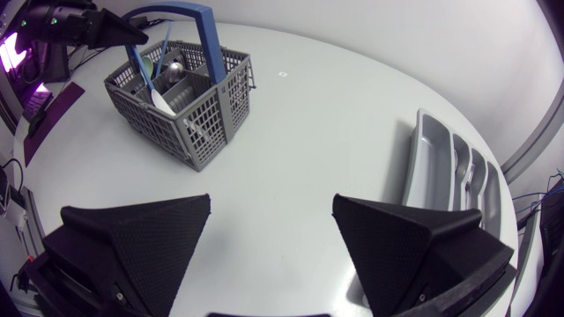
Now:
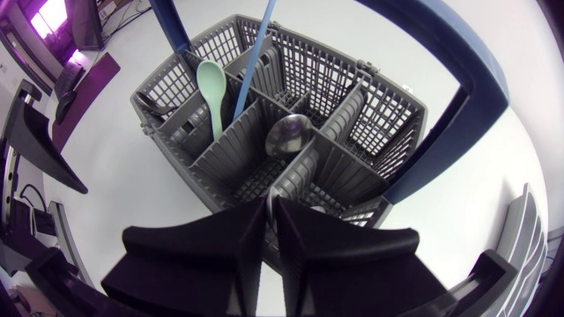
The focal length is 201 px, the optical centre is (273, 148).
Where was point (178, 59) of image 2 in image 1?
[130, 63]
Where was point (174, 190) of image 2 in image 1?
[120, 151]
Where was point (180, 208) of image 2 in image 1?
[123, 160]
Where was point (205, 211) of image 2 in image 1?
[139, 158]
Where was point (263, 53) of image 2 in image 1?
[175, 58]
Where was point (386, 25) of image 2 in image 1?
[277, 40]
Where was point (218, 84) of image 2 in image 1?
[149, 68]
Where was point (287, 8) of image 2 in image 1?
hidden
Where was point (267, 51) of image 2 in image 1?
[177, 57]
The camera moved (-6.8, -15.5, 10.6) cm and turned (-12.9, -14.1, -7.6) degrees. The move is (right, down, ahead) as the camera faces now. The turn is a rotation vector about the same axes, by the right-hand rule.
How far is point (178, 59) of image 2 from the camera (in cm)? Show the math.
Same point in image 1: (130, 63)
Lens distortion: too large to triangulate
Depth ≈ 17.7 cm
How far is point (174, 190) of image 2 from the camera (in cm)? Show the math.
Same point in image 1: (120, 151)
Lens distortion: too large to triangulate
Depth ≈ 23.7 cm
